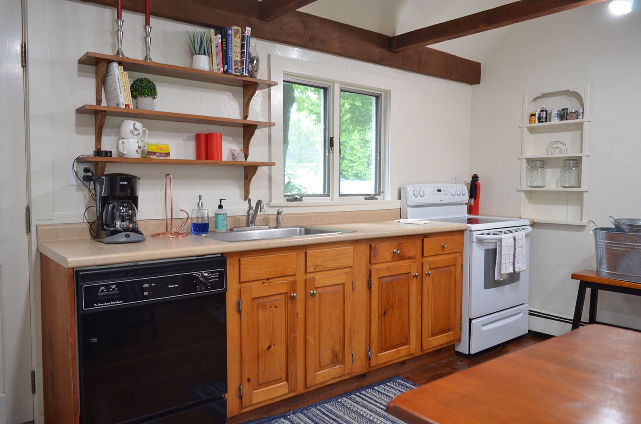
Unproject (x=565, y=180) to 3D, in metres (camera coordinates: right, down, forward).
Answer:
(1.94, -0.25, 3.63)

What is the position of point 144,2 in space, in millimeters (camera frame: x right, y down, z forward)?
(-908, -1077, 2357)

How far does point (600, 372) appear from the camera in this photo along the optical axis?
952mm

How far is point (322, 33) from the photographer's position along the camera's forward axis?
3104mm

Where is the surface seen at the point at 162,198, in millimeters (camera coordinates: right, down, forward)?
(-864, -72, 2500)

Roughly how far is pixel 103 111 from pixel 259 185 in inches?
40.8

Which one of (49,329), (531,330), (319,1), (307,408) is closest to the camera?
(49,329)

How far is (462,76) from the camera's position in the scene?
13.4 feet

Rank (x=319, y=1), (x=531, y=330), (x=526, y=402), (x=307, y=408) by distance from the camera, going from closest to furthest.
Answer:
1. (x=526, y=402)
2. (x=307, y=408)
3. (x=319, y=1)
4. (x=531, y=330)

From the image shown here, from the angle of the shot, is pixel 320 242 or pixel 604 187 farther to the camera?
pixel 604 187

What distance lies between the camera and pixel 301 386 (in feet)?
7.91

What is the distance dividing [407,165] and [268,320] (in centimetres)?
204

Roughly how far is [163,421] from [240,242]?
81 cm

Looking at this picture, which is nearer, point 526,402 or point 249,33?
point 526,402

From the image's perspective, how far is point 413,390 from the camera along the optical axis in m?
0.86

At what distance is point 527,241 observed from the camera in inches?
141

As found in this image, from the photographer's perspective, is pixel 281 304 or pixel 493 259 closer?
pixel 281 304

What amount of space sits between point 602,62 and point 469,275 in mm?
1897

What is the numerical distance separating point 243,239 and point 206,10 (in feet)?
4.29

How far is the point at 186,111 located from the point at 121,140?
1.55ft

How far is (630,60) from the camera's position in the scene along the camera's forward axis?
3.26 metres

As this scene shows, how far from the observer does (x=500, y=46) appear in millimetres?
4023

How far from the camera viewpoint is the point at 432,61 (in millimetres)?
3865
